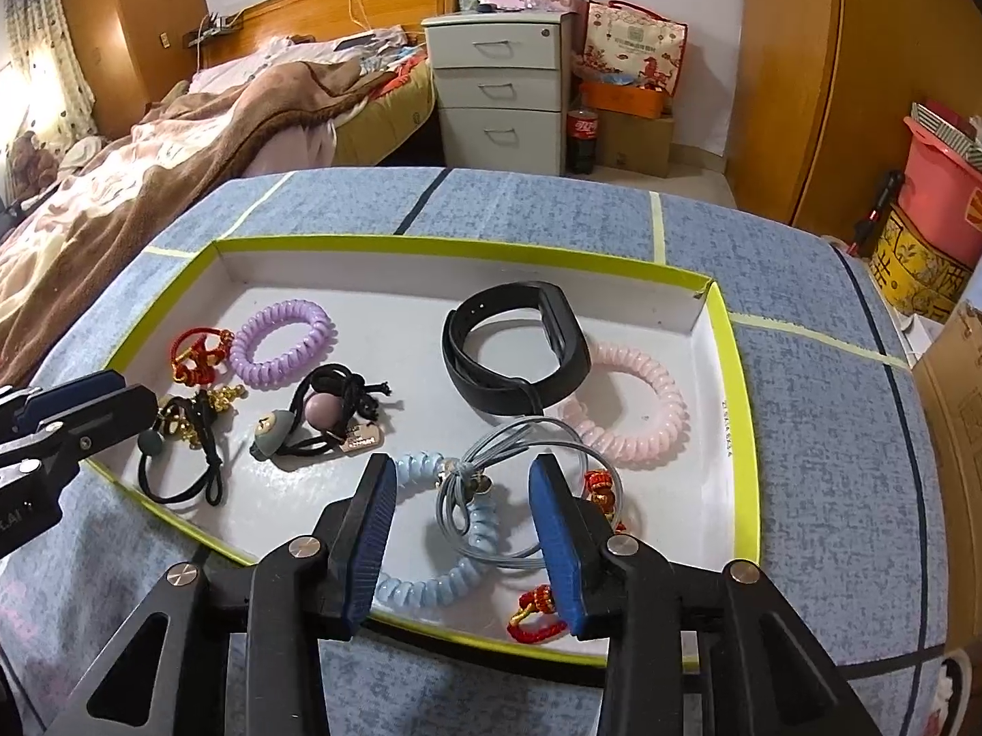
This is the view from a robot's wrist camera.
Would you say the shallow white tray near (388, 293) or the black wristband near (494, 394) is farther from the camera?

The shallow white tray is more distant.

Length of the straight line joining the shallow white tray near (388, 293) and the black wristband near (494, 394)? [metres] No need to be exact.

About 0.09 m, straight-line.

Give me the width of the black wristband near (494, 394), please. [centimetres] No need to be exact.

Best guess: 5 cm.

